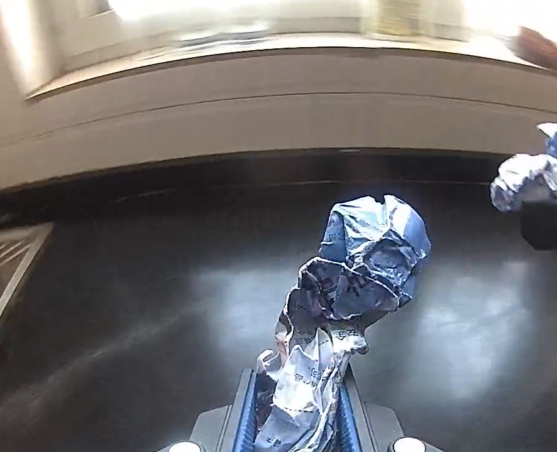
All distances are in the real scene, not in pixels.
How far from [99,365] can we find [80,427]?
61mm

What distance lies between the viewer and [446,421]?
0.23 metres

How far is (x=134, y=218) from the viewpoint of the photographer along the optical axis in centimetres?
46.5

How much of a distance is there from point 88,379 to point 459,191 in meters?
0.47

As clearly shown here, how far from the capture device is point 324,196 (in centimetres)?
46.2

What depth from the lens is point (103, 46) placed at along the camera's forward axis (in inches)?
18.46

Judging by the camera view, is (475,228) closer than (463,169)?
Yes

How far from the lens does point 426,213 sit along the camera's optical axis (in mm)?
425

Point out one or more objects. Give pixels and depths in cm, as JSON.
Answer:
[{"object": "long crumpled blue-and-silver wrapper", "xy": [352, 277], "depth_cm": 11.1}, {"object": "black counter", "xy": [478, 326], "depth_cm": 29.5}]

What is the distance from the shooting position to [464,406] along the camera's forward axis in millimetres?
239

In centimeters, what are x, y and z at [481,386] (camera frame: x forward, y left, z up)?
(25.0, -15.8, -11.9)

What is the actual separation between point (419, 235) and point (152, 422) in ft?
0.78

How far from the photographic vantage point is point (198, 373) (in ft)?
0.93

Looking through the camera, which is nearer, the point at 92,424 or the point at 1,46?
the point at 92,424

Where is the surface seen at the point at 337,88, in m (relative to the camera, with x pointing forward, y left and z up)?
(0.430, -0.067, 0.163)

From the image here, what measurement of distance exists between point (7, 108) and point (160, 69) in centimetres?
24.4

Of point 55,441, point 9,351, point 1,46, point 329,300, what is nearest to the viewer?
point 329,300

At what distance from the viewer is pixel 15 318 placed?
34.3 centimetres
